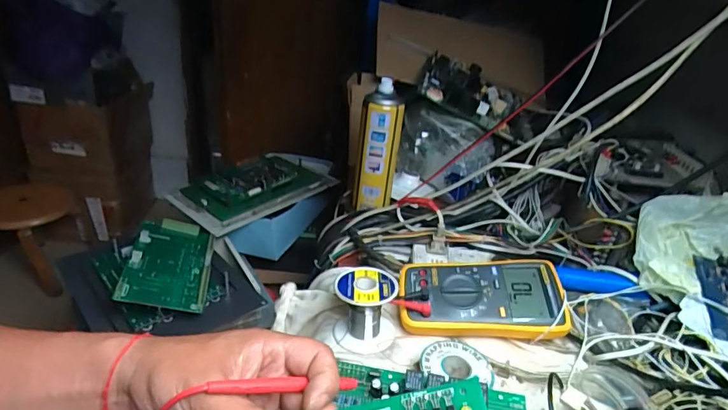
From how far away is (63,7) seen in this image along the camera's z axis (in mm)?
1224

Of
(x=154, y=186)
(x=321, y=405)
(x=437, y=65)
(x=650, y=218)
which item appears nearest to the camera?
(x=321, y=405)

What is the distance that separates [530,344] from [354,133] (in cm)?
52.0

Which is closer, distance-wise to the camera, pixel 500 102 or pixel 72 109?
pixel 500 102

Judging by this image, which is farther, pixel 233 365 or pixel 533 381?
pixel 533 381

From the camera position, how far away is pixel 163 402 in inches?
10.36

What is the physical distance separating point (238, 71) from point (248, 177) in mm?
370

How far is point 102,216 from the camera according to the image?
1.572m

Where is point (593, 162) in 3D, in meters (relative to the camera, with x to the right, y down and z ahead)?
(0.323, -0.060, 0.637)

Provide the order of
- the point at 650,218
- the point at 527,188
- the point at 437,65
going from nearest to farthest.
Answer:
the point at 650,218 < the point at 527,188 < the point at 437,65

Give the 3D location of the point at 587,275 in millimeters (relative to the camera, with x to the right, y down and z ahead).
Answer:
(273, 87, 553)

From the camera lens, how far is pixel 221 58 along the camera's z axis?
1.184 metres

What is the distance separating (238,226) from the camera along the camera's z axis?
2.784 feet

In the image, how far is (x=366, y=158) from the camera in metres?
0.717

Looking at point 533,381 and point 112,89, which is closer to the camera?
point 533,381

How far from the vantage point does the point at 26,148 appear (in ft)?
4.715

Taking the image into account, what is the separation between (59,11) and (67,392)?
1.296m

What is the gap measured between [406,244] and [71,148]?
129.1cm

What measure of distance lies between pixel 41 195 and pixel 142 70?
1.681ft

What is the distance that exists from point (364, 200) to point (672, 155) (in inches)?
18.64

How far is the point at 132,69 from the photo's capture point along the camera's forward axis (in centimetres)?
153.0

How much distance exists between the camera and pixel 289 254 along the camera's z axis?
92.5 cm

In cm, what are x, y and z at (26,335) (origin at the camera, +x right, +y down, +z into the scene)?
(-22.4, 8.7, 30.1)
